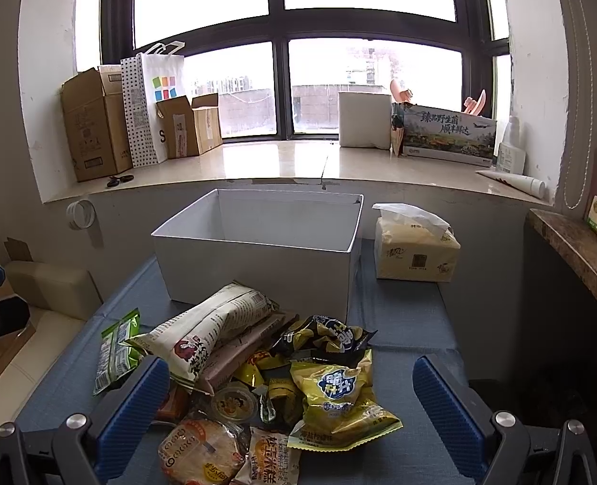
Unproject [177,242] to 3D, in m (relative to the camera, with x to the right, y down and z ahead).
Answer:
(-0.168, -0.002, 0.383)

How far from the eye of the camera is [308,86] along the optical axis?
1.002 m

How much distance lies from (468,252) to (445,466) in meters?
0.489

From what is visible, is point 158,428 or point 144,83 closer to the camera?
point 158,428

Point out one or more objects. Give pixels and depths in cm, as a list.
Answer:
- dark crumpled bag [327, 333]: 31.0 cm
- soft yellow tissue pack [417, 249]: 43.9 cm
- orange square sachet [268, 470]: 19.6 cm
- creased yellow foil bag [338, 401]: 23.5 cm

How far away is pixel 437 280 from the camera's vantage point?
18.01 inches

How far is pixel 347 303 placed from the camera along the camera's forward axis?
36.0 centimetres

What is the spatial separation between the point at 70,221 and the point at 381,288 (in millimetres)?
781

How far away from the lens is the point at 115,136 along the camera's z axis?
0.782 meters

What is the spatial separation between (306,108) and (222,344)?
0.993m

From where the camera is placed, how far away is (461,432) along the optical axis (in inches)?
2.48

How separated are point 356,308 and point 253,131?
0.923 m

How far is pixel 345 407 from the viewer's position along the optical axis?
0.231 m

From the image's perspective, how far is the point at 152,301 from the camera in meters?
0.444

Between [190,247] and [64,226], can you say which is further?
[64,226]

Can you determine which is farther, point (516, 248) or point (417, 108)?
point (417, 108)

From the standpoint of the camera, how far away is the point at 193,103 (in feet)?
3.394

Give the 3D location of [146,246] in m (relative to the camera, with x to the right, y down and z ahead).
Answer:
(-0.406, 0.003, 0.709)
